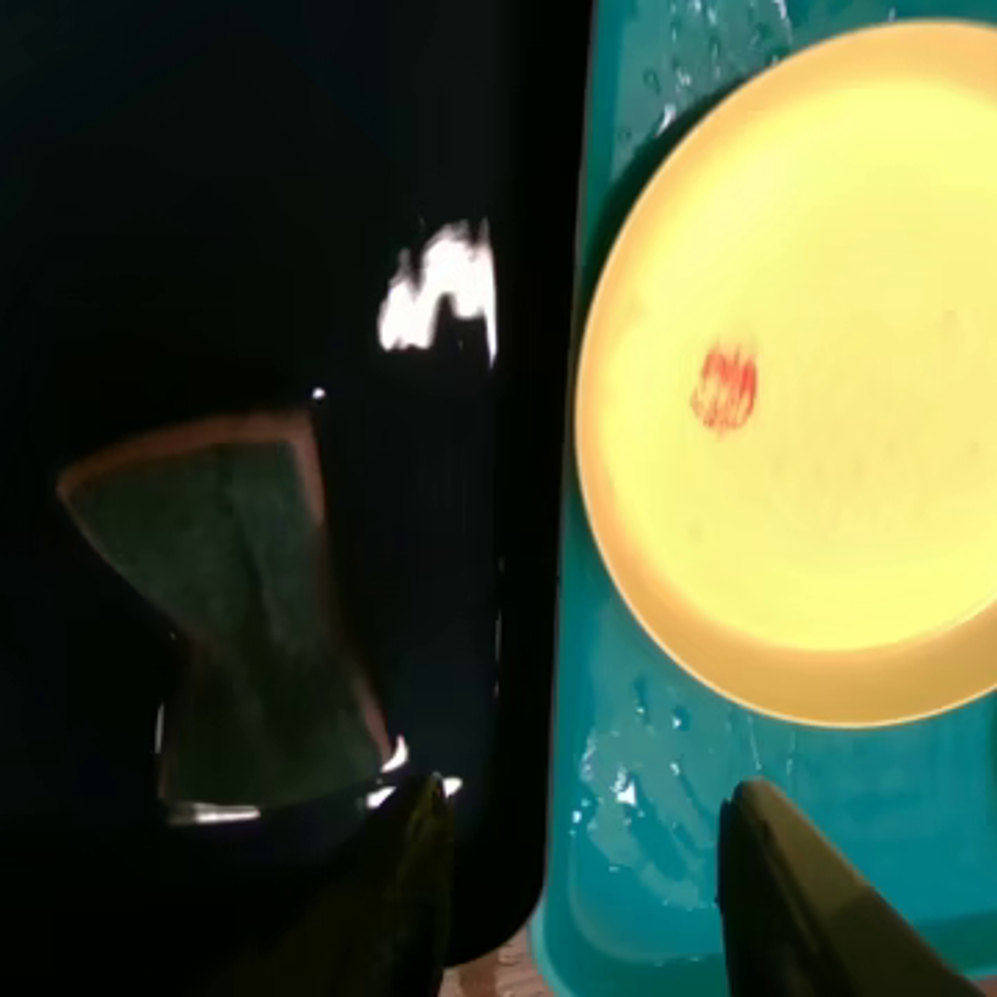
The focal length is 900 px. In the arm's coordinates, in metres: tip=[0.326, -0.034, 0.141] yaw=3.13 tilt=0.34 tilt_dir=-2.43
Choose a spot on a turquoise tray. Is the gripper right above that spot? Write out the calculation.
Turquoise tray: at (630, 832)
Spot straight below the gripper: (443, 504)
Offset right in the image ≈ 0.053 m
Offset up in the image ≈ -0.107 m
Image right, in the arm's axes = (cos(yaw), sin(yaw)) = (cos(3.13), sin(3.13)) = (-1.000, 0.012)
Image up, in the arm's axes = (-sin(yaw), cos(yaw)) = (-0.012, -1.000)
Move = offset right × image right + offset up × image up = 0.053 × (-1.000, 0.012) + (-0.107) × (-0.012, -1.000) = (-0.052, 0.108) m
New position = tip + move = (0.326, -0.034) + (-0.052, 0.108) = (0.274, 0.074) m
Distance to move = √((-0.052)² + 0.108²) = 0.120 m
Lined up (within 0.02 m)? 0.120 ≥ 0.02, so no
